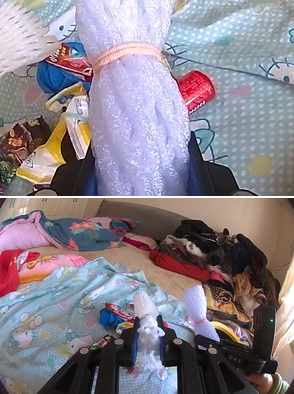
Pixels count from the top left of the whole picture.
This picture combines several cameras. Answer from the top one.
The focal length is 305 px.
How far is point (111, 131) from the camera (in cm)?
9.5
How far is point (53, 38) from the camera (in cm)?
19.8
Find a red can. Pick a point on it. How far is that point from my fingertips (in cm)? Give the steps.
Where the fingertips would meet: at (146, 148), depth ~ 12.9 cm
Red can: at (196, 86), depth ~ 23.4 cm
Ahead = object depth - fingertip depth = 23.4 - 12.9 = 10.5 cm
Right of the fingertips ~ 4.0 cm
Down from the fingertips ~ -2.0 cm
Straight-line distance = sqrt(ahead**2 + right**2 + down**2) = sqrt(10.5**2 + 4.0**2 + (-2.0)**2) = 11.4 cm
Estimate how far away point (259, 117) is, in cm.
21.7
